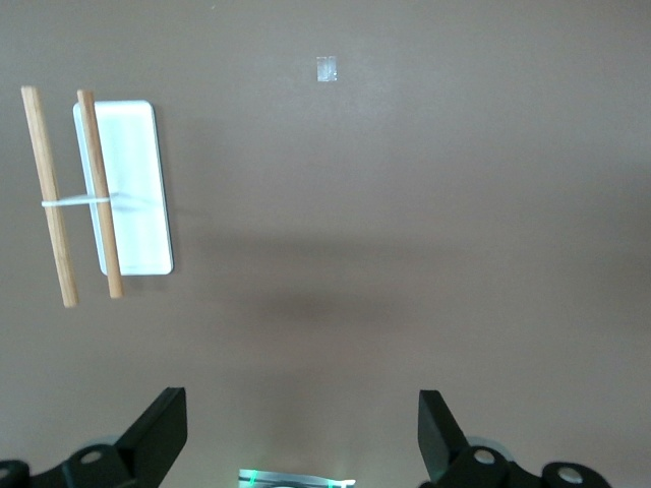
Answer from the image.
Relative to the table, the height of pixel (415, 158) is 0.000 m.
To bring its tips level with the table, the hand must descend 0.403 m.
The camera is 0.547 m above the table.
